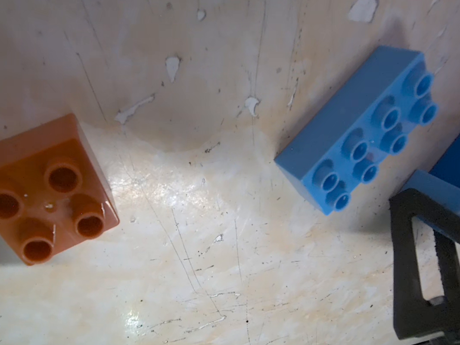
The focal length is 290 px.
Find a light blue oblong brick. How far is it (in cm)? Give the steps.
Location: (364, 130)
Endpoints: (332, 96), (395, 154)
Size in pixels = √((395 − 332)² + (154 − 96)²) = 86 px
Real size ≈ 3.5 cm
Depth = focal length × real size / size in pixels = 290 × 3.5 / 86 = 11.8 cm
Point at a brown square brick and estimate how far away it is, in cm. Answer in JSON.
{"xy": [41, 188], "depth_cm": 8.0}
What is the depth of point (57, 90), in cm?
8.7
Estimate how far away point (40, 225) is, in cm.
8.4
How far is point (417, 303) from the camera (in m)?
0.153
